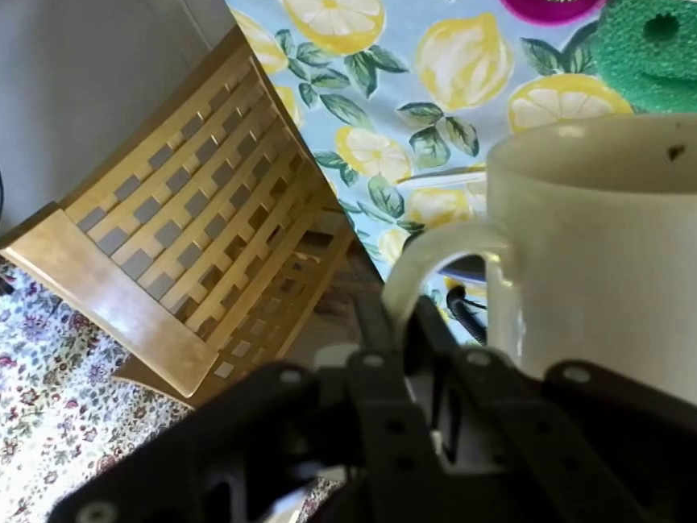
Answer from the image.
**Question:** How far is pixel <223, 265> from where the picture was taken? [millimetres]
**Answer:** about 1005 millimetres

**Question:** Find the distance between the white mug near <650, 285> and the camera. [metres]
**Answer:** about 0.14 metres

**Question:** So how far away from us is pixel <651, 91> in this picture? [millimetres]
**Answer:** about 341 millimetres

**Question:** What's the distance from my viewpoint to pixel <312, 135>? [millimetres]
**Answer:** about 572 millimetres

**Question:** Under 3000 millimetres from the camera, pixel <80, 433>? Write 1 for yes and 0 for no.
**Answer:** 1

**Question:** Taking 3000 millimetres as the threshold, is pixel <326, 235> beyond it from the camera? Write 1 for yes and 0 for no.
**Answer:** 0

